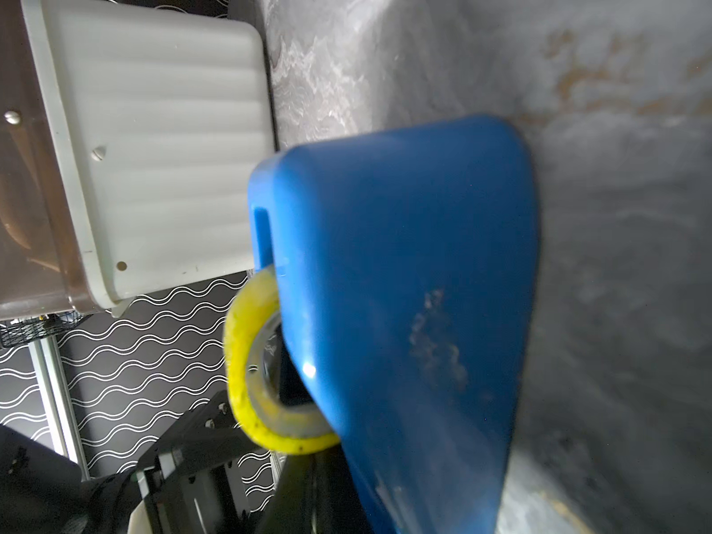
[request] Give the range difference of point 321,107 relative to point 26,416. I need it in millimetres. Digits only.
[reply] -358
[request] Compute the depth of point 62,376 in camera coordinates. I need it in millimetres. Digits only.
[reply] 519
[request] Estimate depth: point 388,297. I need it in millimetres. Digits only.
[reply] 52
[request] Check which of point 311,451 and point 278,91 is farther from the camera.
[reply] point 278,91
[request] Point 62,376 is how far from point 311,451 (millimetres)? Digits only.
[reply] 739
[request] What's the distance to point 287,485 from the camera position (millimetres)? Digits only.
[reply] 65
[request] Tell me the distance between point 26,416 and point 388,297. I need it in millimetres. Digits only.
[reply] 824
